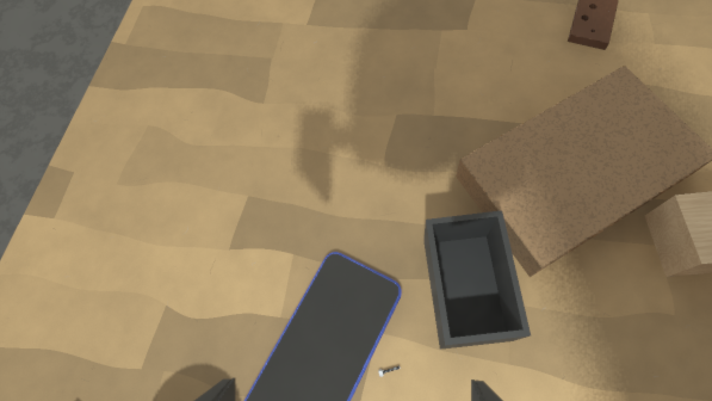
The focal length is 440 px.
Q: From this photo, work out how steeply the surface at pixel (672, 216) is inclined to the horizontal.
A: 90°.
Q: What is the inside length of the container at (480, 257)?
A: 3 in.
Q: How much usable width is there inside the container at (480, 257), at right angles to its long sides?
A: 2 in.
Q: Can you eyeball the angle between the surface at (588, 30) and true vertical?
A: 89°.
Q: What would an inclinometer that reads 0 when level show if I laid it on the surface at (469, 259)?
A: 0°.
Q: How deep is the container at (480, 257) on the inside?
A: 2 in.
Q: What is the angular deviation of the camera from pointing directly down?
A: 22°.
